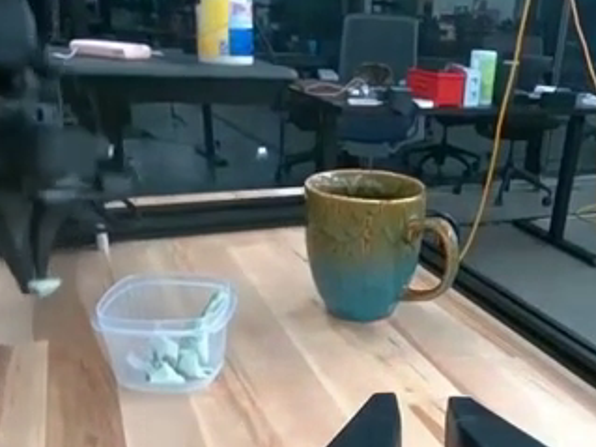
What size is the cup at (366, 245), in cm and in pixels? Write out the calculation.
Actual size ≈ 12.3 cm
Edge pixels: (307, 247), (456, 242)
Apparent size = √((456 − 307)² + (247 − 242)²) = 149 px
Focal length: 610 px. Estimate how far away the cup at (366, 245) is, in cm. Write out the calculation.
Distance from the camera = focal length × actual size / apparent size = 610 × 12.3 / 149 = 50.4 cm
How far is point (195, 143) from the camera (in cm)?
349.4
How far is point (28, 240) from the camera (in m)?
0.471
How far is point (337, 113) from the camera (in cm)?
246.4
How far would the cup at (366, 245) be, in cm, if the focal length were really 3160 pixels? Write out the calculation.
Distance from the camera = focal length × actual size / apparent size = 3160 × 12.3 / 149 = 260.9 cm
